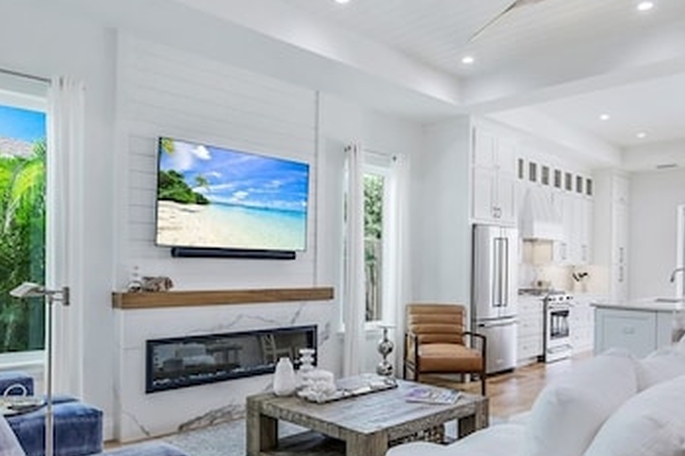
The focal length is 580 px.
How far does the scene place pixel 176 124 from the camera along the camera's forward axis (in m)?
4.48

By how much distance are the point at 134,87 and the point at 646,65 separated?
379 centimetres

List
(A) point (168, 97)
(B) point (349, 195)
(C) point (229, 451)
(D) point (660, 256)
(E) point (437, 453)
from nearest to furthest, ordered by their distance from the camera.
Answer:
(E) point (437, 453) < (C) point (229, 451) < (A) point (168, 97) < (B) point (349, 195) < (D) point (660, 256)

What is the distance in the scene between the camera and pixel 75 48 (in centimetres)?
405

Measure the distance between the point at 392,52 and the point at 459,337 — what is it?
8.85ft

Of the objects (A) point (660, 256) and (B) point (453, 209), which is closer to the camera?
(B) point (453, 209)

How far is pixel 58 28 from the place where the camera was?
3.98 metres

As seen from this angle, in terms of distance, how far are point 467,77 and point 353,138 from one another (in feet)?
4.12

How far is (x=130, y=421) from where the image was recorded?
4034 millimetres

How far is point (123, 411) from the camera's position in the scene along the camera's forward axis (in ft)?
13.1

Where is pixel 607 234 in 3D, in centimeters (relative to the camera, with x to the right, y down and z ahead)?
(408, 12, 872)

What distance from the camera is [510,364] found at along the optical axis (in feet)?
21.0

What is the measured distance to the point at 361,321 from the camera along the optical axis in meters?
5.58

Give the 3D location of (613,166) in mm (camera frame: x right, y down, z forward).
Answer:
(4121, -921, 8690)

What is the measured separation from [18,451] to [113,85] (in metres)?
2.98

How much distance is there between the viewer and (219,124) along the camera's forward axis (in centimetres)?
475

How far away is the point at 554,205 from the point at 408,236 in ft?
8.51

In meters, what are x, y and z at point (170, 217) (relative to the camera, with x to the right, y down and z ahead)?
(-1.25, -0.06, 4.37)

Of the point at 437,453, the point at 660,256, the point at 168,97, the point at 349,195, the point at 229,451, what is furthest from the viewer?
the point at 660,256

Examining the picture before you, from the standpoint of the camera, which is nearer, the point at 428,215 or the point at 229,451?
the point at 229,451

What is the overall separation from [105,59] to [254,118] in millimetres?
1220

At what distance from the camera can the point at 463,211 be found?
20.3 ft

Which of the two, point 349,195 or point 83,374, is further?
point 349,195
